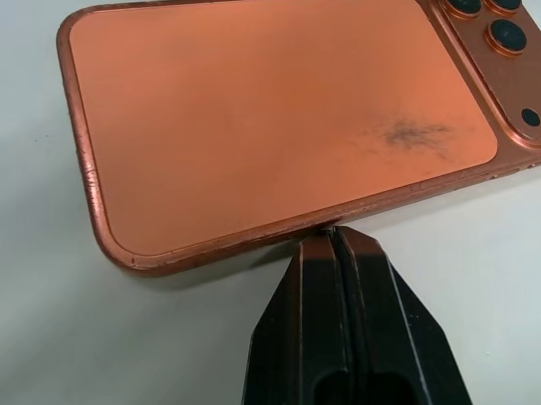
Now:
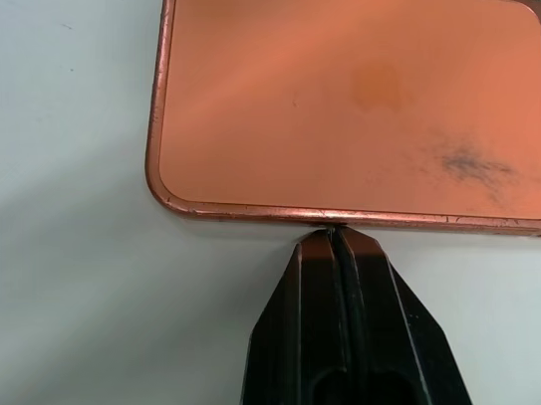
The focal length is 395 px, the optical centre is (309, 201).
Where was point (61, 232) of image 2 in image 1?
out of view
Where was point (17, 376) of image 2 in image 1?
out of view
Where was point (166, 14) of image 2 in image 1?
moved
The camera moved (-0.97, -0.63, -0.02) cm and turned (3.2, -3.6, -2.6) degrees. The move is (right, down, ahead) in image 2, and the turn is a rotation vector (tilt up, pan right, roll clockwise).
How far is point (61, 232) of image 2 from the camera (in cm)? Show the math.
Match in image 1: out of view, so can't triangulate
Depth ≈ 9.5 cm
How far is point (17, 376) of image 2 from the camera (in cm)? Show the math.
Match in image 1: out of view, so can't triangulate
Depth ≈ 8.5 cm
